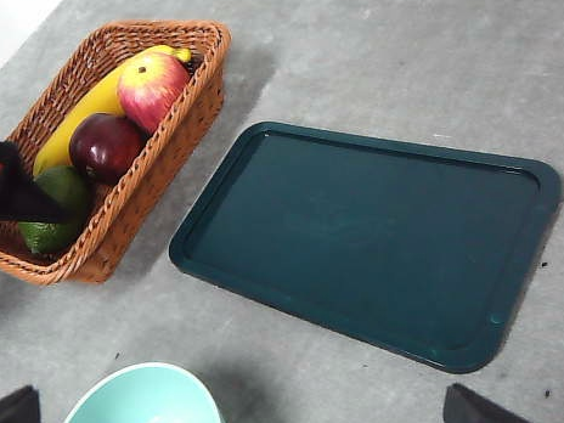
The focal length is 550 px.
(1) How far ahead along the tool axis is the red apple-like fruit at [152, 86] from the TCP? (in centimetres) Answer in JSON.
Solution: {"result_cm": 41.0}
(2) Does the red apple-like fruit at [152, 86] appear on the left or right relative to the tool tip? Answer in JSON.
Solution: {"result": "left"}
